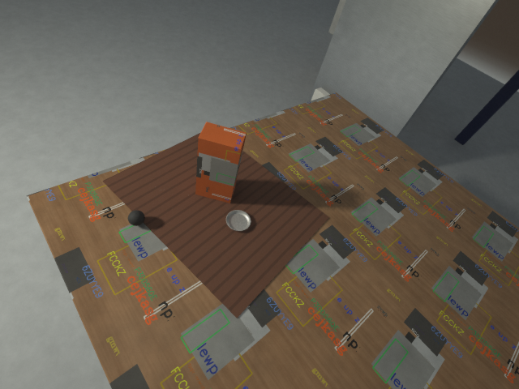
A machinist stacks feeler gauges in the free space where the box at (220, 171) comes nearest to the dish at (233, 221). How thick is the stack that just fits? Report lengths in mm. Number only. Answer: 24
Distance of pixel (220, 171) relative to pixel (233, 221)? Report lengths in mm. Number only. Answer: 112
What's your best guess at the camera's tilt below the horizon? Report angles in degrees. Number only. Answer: 49
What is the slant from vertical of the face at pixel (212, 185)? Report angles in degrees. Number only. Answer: 0
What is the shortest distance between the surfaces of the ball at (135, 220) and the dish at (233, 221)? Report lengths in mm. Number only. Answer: 156
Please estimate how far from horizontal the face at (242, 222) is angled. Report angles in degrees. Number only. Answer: 0
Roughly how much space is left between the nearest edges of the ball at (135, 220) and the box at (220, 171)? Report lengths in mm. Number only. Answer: 116
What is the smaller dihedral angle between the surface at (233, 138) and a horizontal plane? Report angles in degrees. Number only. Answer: 0
